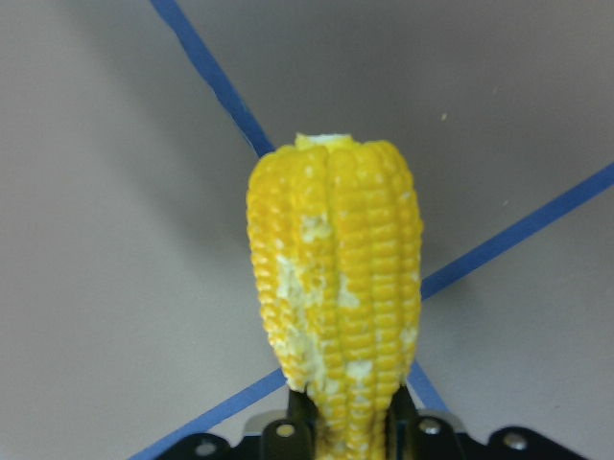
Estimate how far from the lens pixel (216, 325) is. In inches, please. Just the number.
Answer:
9.5
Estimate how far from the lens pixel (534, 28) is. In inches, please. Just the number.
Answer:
7.9
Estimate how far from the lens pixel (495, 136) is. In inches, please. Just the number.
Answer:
8.4
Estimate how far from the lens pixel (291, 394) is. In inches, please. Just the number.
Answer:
5.6
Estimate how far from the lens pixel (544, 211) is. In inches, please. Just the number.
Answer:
8.7
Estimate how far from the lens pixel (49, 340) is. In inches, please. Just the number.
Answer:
9.7
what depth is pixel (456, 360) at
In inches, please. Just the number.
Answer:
9.5
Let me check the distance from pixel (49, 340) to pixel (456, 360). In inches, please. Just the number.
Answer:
8.7
